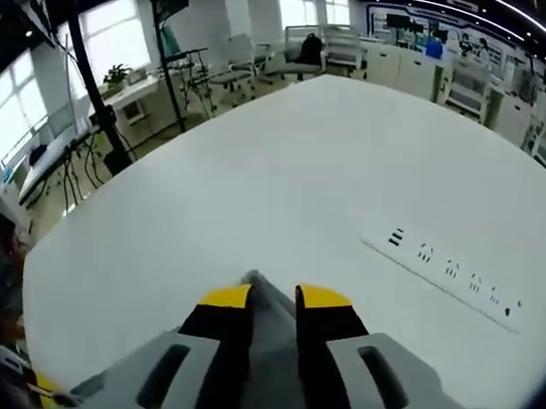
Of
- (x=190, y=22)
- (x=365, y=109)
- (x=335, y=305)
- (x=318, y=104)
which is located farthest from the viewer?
(x=190, y=22)

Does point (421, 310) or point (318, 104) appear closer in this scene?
point (421, 310)

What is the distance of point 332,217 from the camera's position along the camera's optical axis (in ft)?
0.822

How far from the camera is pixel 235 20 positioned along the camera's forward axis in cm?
280.7

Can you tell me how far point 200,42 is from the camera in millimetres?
3095

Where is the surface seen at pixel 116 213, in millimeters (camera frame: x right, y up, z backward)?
(-274, -20, -300)

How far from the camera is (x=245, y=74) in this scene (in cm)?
238.1

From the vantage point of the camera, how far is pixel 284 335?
0.543 feet

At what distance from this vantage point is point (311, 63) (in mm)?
1959

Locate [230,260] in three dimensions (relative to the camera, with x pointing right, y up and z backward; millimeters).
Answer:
(-46, -62, -226)

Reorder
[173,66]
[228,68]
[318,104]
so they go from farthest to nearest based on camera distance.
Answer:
1. [228,68]
2. [173,66]
3. [318,104]

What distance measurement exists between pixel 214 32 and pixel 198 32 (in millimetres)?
355

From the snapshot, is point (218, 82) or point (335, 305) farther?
point (218, 82)

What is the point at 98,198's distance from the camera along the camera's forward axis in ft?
1.115

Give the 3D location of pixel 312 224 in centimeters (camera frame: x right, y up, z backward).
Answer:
(4.6, -2.4, -24.7)

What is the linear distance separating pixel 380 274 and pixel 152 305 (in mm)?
246

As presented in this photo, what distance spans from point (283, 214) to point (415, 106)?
21.34 inches

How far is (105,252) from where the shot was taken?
0.244 m

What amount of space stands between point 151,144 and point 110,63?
218.5cm

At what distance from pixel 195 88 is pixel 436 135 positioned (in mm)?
2910

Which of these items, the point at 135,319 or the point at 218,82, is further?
the point at 218,82

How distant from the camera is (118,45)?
2.186 m

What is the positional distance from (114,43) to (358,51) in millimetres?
3928
